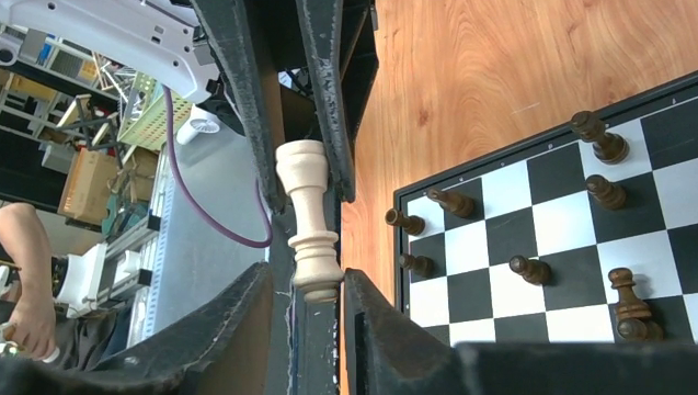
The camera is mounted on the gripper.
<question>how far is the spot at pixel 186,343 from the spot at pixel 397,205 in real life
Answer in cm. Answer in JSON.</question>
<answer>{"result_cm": 33.9}</answer>
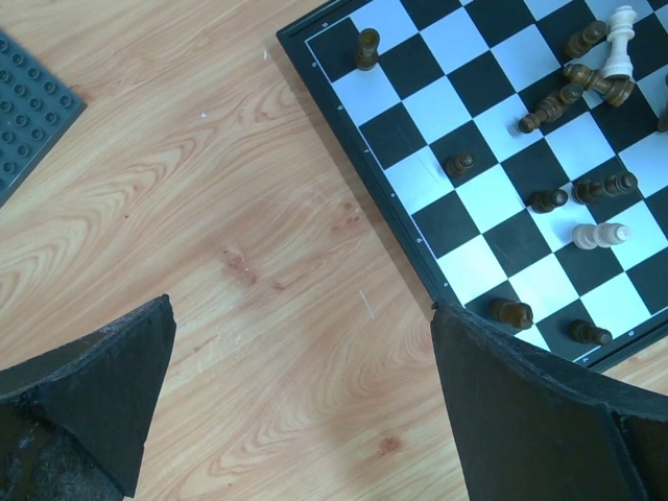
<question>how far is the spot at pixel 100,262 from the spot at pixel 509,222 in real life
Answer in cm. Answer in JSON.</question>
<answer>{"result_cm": 29.7}</answer>
